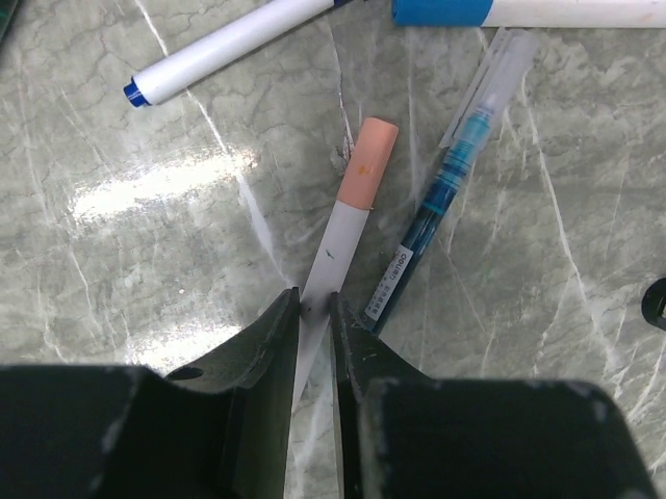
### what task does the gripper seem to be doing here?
Picking up a marker

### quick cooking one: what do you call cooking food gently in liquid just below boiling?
Simmering

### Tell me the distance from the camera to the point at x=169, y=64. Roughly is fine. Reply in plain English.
It's 13 cm away.

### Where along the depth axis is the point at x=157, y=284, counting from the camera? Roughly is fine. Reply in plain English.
15 cm or so.

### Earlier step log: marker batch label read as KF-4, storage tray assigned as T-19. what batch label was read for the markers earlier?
The marker batch label was read as KF-4.

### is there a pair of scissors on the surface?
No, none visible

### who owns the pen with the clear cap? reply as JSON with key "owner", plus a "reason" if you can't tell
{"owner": null, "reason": "can't tell ownership from the photo"}

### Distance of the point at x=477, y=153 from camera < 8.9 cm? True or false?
False

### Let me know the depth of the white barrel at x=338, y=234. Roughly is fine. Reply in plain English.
About 15 cm.

